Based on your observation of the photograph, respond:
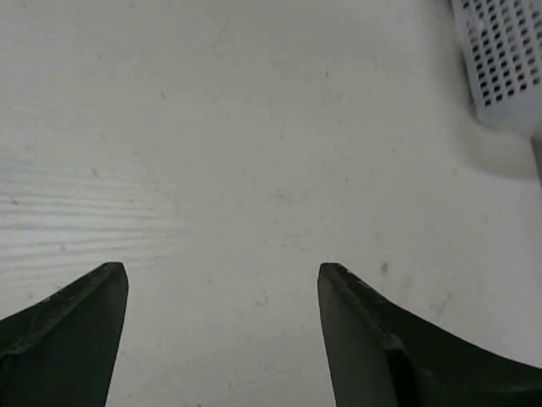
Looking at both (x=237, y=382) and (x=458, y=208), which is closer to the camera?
(x=237, y=382)

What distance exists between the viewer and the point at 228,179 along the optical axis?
318 mm

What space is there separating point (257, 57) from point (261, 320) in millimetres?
180

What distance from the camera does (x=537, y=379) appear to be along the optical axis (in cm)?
6.4

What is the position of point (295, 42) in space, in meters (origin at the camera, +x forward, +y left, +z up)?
(0.397, -0.018, 0.122)

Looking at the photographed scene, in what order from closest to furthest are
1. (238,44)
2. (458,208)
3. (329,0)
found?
(238,44) → (329,0) → (458,208)

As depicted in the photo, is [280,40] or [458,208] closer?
[280,40]

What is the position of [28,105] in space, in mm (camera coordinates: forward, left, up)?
(241, 117, 48)

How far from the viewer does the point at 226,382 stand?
284 mm

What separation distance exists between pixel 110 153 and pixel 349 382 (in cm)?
19.6

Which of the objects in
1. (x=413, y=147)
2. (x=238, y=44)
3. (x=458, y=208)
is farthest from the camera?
(x=458, y=208)

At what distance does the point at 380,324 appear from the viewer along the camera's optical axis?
9.6cm

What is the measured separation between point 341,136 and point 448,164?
167 mm

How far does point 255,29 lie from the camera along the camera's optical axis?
1.208 feet

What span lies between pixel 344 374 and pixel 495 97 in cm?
52.1

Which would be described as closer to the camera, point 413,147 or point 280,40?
point 280,40

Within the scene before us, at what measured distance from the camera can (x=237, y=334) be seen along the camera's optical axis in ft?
0.97

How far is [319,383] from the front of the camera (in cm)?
33.4

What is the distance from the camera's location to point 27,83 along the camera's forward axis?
9.57 inches

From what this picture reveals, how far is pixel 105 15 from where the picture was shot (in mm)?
283

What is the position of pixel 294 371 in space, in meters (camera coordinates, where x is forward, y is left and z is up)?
(0.321, -0.014, -0.105)

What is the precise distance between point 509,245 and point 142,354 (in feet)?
1.53

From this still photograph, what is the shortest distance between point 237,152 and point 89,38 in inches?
4.33
